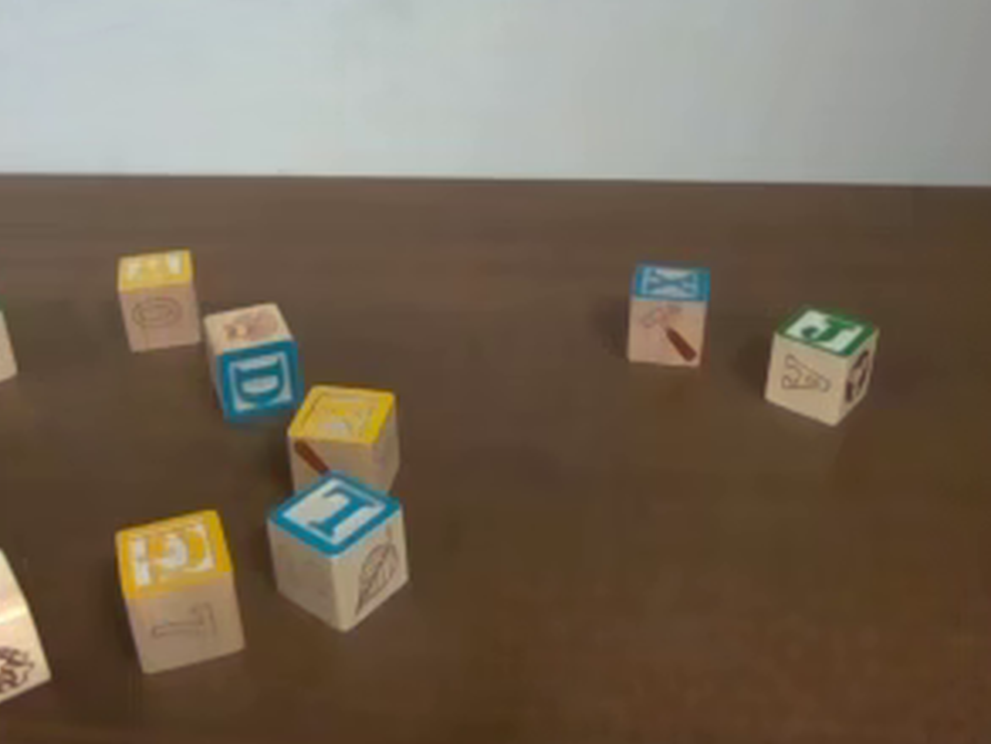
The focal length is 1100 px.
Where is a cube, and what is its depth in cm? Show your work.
Position in the image: (339, 522)
Opposite edges: (286, 593), (394, 501)
Apparent size = √((394 − 286)² + (593 − 501)²) = 142 px
Real size ≈ 4.4 cm
Depth = focal length × real size ÷ apparent size = 1100 × 4.4 ÷ 142 = 34.1 cm
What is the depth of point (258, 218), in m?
0.600
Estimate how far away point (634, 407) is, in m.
0.437
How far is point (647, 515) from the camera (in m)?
0.378
